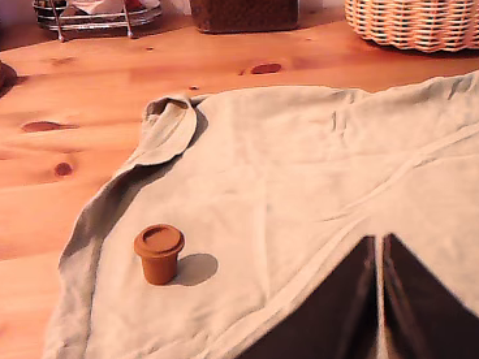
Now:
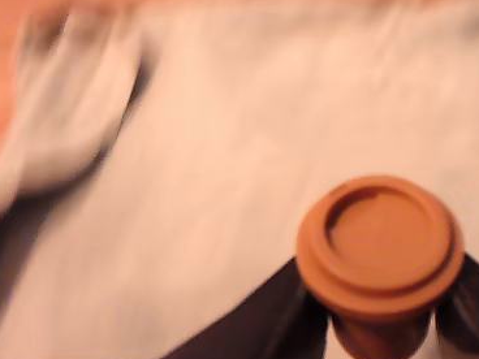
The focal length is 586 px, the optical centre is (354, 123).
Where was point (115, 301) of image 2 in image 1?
[166, 213]
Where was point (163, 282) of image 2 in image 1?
[186, 209]
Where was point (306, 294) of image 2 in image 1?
on the gripper
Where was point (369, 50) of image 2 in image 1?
[325, 117]
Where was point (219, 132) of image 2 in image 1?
[229, 154]
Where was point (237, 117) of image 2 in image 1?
[240, 148]
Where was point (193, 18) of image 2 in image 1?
[232, 99]
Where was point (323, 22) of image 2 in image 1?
[303, 102]
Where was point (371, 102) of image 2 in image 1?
[313, 144]
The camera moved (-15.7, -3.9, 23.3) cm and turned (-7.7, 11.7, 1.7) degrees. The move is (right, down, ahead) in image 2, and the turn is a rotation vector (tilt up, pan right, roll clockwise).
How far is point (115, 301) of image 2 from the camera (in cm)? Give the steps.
Match in image 1: (166, 213)
Lens distortion: small
Without the rotation = (166, 213) rotated by (7.7, -11.7, -1.7) degrees = (28, 146)
Parallax in y = 146 − 301 = -155 px
Pixels from centre = 146 − 123 = 23 px
Depth = (focal length × move down − pixels from centre × move ahead) / parallax = (586 × (-3.9) − 23 × 23.3) / (-155) = (-2285.4 − 535.9) / (-155) = -2821.3 / (-155) = 18.2 cm
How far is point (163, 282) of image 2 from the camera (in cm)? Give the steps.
Match in image 1: (186, 209)
Lens distortion: small
Without the rotation = (186, 209) rotated by (7.7, -11.7, -1.7) degrees = (51, 140)
Parallax in y = 140 − 282 = -142 px
Pixels from centre = 140 − 123 = 17 px
Depth = (focal length × move down − pixels from centre × move ahead) / parallax = (586 × (-3.9) − 17 × 23.3) / (-142) = (-2285.4 − 396.1) / (-142) = -2681.5 / (-142) = 18.9 cm
